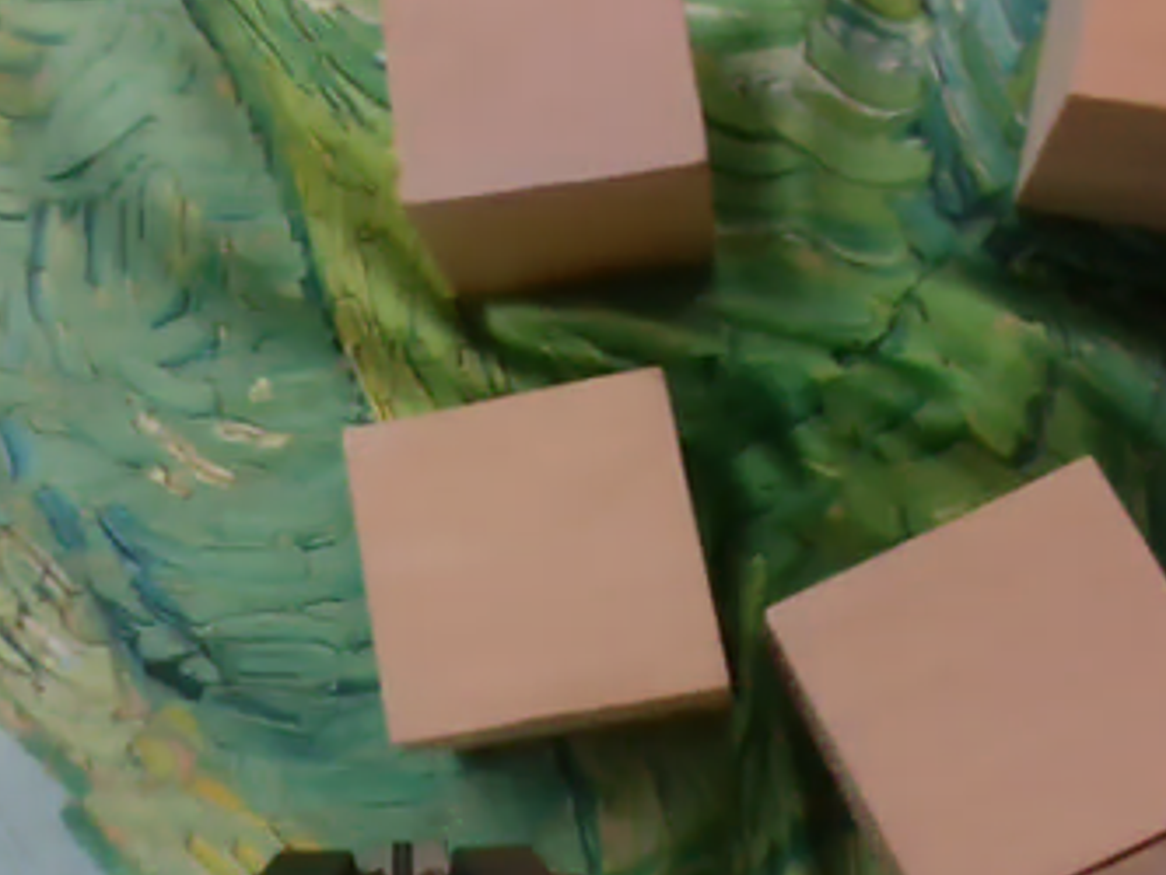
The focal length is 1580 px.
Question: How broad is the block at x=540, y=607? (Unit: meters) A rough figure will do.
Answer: 0.06 meters.

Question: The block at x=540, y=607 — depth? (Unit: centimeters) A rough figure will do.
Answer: 28 centimeters.

